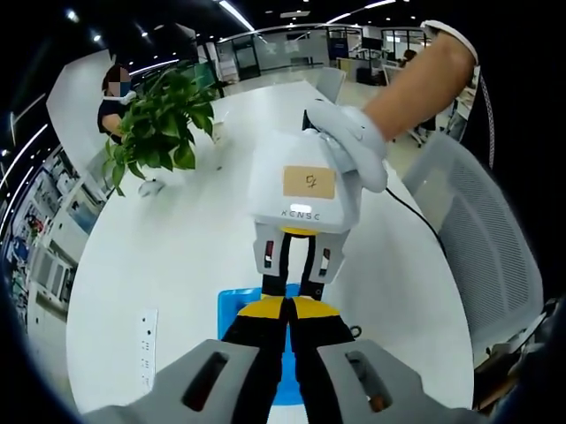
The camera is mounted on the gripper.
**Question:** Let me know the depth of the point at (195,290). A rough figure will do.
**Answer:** Approximately 30 cm

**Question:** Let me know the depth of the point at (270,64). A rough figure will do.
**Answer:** Approximately 463 cm

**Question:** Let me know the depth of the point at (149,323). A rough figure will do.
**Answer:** Approximately 25 cm

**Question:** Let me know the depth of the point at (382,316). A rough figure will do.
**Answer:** Approximately 22 cm

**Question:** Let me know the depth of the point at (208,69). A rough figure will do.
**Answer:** Approximately 114 cm

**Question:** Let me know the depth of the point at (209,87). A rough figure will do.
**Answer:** Approximately 126 cm

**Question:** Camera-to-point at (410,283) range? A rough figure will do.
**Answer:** Approximately 25 cm

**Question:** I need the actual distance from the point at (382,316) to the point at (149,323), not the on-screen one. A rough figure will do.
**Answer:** Approximately 43 cm

